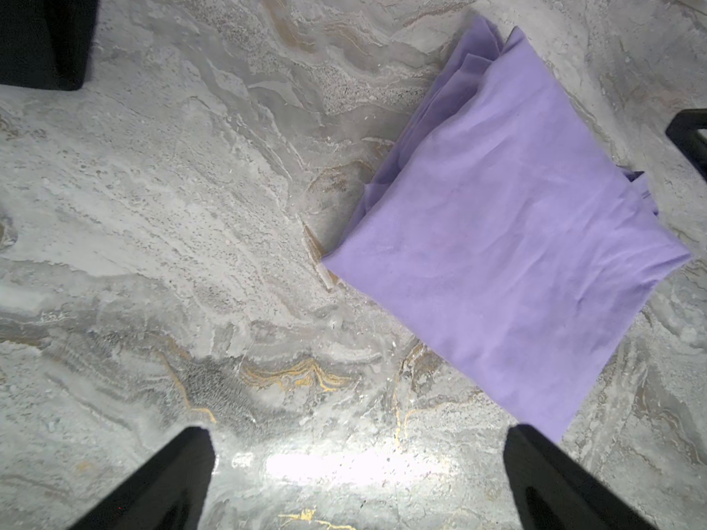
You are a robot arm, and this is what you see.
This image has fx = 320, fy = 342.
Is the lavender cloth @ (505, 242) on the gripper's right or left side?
right
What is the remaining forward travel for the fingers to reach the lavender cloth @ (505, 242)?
16.4 cm
